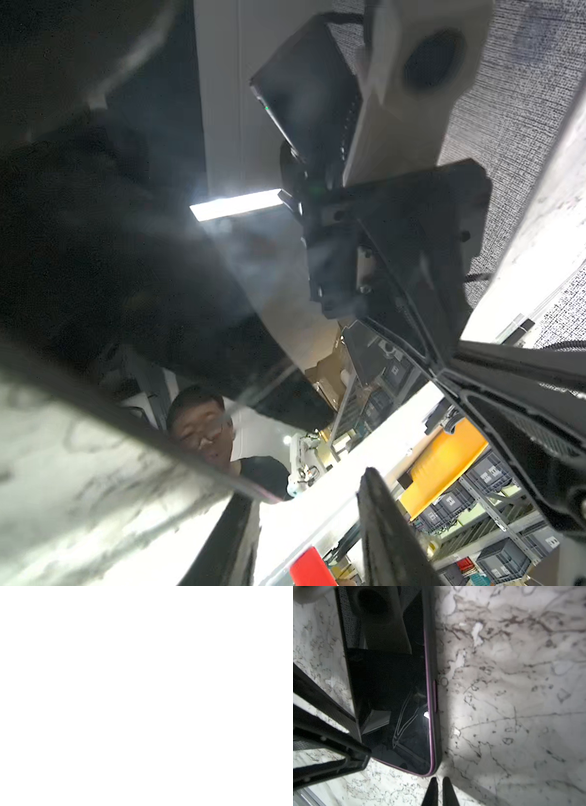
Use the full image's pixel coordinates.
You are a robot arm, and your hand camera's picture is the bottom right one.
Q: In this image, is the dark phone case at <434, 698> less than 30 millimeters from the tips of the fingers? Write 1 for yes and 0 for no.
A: 0
